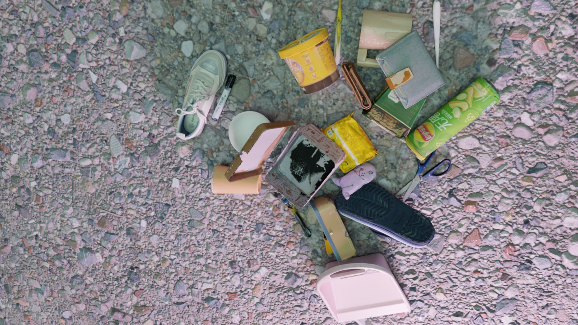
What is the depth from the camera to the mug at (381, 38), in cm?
91.2
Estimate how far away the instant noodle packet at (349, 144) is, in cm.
102.4
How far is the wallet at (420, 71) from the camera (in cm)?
85.8
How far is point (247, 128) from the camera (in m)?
1.018
